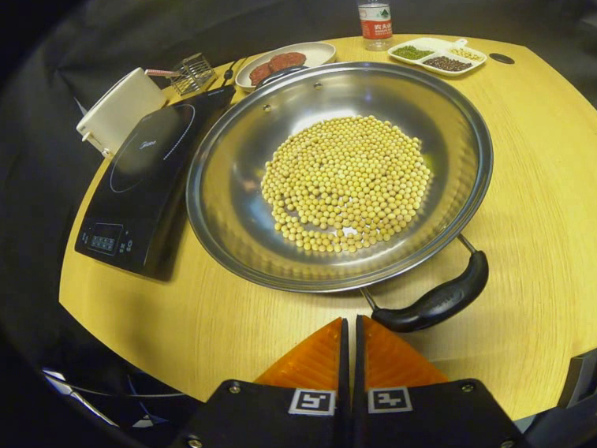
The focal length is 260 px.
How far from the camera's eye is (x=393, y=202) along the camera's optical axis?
0.199 meters

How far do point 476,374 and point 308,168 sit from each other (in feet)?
0.841

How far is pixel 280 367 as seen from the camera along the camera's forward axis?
94mm

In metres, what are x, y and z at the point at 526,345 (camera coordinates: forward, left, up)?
(0.112, -0.166, -0.112)

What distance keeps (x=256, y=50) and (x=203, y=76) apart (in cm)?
17.8

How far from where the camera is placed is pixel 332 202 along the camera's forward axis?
0.717 ft

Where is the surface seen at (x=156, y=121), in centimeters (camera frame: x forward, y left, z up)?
(36.6, 26.4, 19.7)

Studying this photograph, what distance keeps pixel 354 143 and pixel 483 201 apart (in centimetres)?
14.3

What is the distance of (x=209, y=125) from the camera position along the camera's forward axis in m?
0.305

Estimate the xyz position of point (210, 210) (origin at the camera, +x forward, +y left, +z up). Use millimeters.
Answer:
(208, 77, 13)

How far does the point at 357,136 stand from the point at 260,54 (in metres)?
0.542

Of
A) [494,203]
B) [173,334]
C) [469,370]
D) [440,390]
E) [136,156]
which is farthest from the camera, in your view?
[136,156]

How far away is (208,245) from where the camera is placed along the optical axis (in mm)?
178

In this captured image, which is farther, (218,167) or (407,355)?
(218,167)

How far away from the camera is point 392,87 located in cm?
21.5

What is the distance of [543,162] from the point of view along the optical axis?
0.167 m

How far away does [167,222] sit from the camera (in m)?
0.250

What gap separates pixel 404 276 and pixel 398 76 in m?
0.220

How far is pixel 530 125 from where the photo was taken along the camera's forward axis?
0.625ft

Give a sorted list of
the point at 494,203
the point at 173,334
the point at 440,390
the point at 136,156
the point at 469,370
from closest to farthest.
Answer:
the point at 440,390, the point at 469,370, the point at 494,203, the point at 173,334, the point at 136,156

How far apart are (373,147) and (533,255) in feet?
0.626

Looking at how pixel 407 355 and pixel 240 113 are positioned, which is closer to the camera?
pixel 407 355

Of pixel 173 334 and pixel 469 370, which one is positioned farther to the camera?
pixel 173 334
